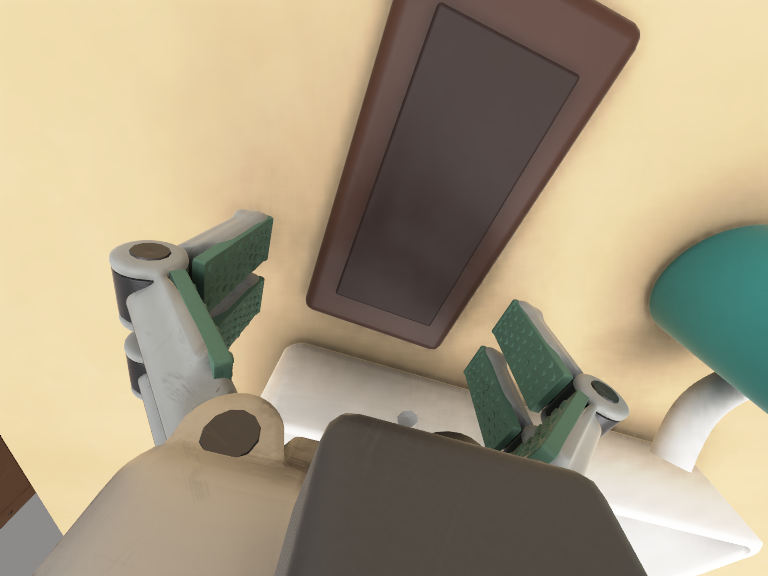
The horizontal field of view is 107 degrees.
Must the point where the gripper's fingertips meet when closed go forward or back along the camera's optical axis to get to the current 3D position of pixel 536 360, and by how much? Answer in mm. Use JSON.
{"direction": "back", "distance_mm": 30}

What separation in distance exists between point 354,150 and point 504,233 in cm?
7.6

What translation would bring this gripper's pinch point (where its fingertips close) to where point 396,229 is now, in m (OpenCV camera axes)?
(0.007, -0.035, -0.006)

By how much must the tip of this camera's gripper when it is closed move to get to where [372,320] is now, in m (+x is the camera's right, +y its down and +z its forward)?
(-0.005, 0.010, 0.024)

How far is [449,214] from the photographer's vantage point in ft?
0.41

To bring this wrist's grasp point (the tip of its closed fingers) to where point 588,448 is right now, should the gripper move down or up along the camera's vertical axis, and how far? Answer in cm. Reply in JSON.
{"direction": "down", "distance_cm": 3.4}

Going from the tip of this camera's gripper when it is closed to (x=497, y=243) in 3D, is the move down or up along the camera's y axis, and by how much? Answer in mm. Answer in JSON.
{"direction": "up", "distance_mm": 29}

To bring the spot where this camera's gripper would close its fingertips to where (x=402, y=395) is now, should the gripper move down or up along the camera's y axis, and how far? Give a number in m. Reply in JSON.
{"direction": "down", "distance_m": 0.057}

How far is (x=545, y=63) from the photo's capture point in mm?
97

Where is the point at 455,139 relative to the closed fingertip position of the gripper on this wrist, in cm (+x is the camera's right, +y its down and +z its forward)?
(2.9, -6.6, -2.6)

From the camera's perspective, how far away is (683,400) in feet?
0.49

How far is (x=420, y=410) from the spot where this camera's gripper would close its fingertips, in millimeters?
77

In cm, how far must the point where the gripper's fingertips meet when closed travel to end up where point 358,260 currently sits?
2.5

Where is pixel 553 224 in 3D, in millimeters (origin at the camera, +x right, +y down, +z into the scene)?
(84, -31, 141)

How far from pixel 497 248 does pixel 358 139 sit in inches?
3.10

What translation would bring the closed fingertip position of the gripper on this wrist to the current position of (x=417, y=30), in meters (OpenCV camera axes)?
(0.013, -0.096, -0.039)

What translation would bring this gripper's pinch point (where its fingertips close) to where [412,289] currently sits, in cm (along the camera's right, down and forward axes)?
(1.6, -0.8, 0.9)

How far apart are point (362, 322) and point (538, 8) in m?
0.14

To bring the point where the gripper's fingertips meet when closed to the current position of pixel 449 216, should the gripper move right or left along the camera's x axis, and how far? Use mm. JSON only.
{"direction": "right", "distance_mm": 30}

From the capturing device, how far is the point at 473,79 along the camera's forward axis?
10.0cm
